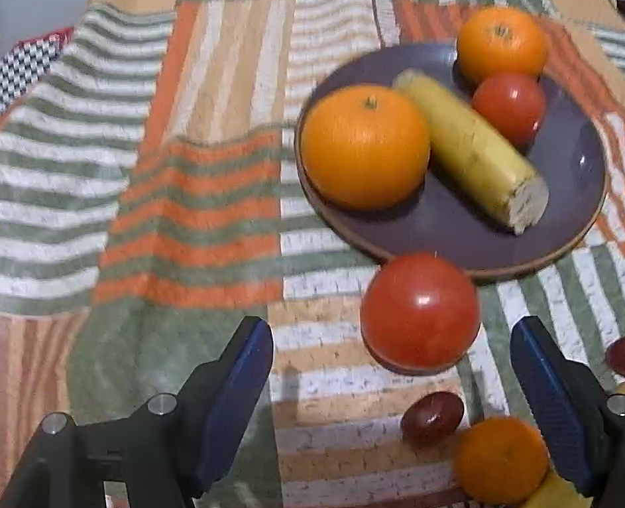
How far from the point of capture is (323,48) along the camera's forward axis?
294mm

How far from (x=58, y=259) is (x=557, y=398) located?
0.880 ft

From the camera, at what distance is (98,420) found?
6.26 inches

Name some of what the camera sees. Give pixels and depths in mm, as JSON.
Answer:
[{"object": "dark purple plate", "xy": [565, 214], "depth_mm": 192}, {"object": "loose large tomato", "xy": [421, 310], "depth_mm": 146}, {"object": "striped patchwork cloth", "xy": [194, 188], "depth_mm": 240}, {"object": "cut banana", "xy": [472, 151], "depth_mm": 190}]

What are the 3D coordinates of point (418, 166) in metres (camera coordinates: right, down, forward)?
(0.051, -0.043, 0.191)

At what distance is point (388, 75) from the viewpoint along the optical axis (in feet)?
0.846

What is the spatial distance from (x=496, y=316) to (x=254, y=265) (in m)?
0.122

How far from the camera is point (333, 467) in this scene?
0.155 m

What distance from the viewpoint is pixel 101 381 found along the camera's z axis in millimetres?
166

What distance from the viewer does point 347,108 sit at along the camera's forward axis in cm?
18.7

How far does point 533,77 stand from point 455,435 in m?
0.221

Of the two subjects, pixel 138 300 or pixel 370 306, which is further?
pixel 138 300

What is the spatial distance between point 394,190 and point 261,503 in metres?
0.156

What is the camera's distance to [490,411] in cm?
15.6

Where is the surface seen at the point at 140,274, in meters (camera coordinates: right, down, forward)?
(-0.091, 0.012, 0.200)

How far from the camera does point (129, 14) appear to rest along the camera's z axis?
0.321 metres

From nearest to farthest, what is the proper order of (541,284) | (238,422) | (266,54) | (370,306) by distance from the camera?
1. (238,422)
2. (370,306)
3. (541,284)
4. (266,54)
